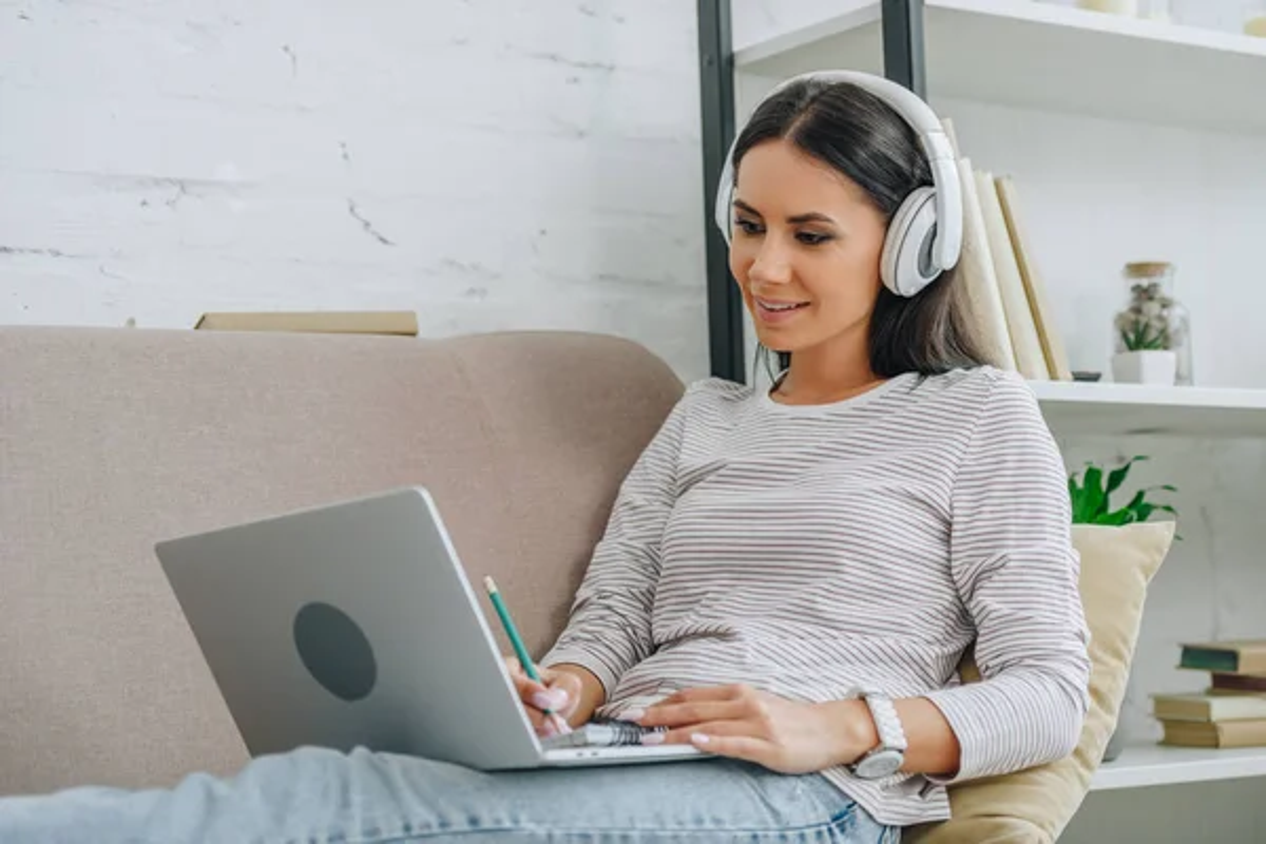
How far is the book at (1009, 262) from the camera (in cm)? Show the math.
Endpoints: (979, 170), (1036, 378)
Physical size ~ 24.0 cm
Size in the image = sqrt((1036 - 979)**2 + (378 - 170)**2) = 216 px
Focal length ~ 1770 px
Distance = focal length * physical size / size in the image = 1770 * 24.0 / 216 = 196.7 cm
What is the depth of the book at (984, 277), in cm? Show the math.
Endpoints: (958, 159), (1005, 369)
Physical size ~ 23.4 cm
Size in the image = sqrt((1005 - 958)**2 + (369 - 159)**2) = 215 px
Distance = focal length * physical size / size in the image = 1770 * 23.4 / 215 = 192.6 cm
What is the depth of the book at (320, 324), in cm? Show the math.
Endpoints: (195, 324), (418, 323)
Physical size ~ 21.9 cm
Size in the image = sqrt((418 - 195)**2 + (324 - 323)**2) = 223 px
Distance = focal length * physical size / size in the image = 1770 * 21.9 / 223 = 173.8 cm
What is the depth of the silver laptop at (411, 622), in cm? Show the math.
Endpoints: (157, 546), (704, 756)
Physical size ~ 38.1 cm
Size in the image = sqrt((704 - 157)**2 + (756 - 546)**2) = 586 px
Distance = focal length * physical size / size in the image = 1770 * 38.1 / 586 = 115.1 cm
